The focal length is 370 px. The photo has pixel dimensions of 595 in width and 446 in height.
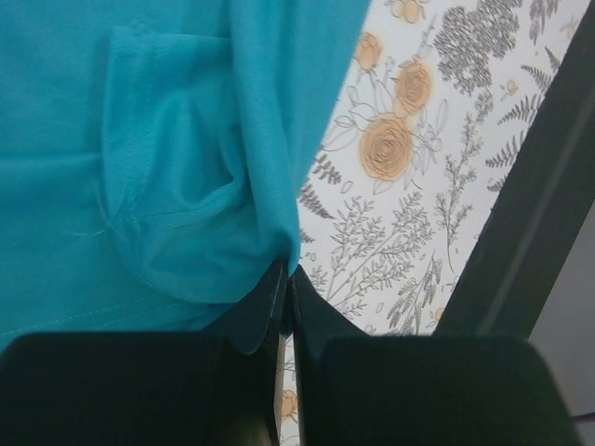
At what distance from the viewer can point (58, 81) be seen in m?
0.149

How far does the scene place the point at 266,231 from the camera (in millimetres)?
160

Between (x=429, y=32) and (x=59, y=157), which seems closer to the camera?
(x=59, y=157)

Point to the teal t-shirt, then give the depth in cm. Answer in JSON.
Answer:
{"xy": [166, 157], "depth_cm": 16.8}

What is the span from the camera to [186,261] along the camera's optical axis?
0.573 feet

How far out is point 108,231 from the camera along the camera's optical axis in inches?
6.55

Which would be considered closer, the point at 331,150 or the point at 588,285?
the point at 331,150

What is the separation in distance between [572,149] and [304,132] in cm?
26.0

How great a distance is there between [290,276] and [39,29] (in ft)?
0.453

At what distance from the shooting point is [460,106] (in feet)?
0.795

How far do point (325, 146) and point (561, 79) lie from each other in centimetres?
21.5

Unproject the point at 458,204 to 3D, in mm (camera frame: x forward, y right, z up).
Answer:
(261, 121, 15)

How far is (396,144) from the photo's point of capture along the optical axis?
0.226 m

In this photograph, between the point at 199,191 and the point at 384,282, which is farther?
the point at 384,282

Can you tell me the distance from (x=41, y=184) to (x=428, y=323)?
0.848 feet

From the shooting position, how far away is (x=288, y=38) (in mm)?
174

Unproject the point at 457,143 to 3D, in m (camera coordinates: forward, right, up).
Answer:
(0.248, 0.115, 0.057)

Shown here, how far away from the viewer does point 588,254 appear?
352 millimetres
